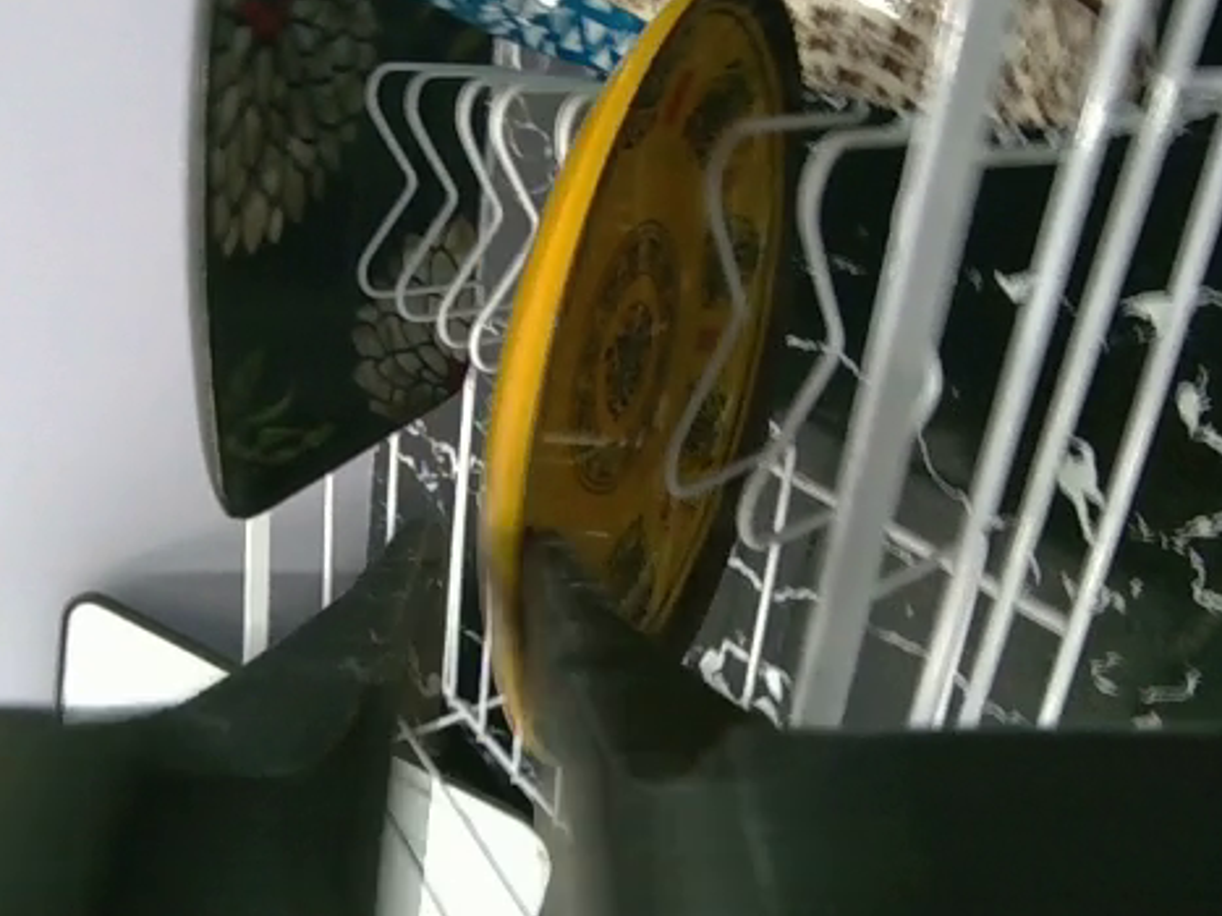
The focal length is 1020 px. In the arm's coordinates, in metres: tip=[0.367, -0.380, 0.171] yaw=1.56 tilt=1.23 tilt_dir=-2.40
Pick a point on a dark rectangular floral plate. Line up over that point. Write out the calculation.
Dark rectangular floral plate: pixel (315, 367)
Where the gripper would land: (1113, 470)
Error right in the image ≈ -0.188 m
Error up in the image ≈ 0.012 m
Image right, in the arm's axes = (cos(yaw), sin(yaw)) = (cos(1.56), sin(1.56)) = (0.011, 1.000)
Image up, in the arm's axes = (-sin(yaw), cos(yaw)) = (-1.000, 0.011)
Move = error right × image right + error up × image up = -0.188 × (0.011, 1.000) + 0.012 × (-1.000, 0.011) = (-0.014, -0.188) m
Target = tip + move = (0.367, -0.380) + (-0.014, -0.188) = (0.353, -0.568) m
Distance to move = √((-0.014)² + (-0.188)²) = 0.189 m
Lined up before moving (within 0.02 m)? 0.189 ≥ 0.02, so no
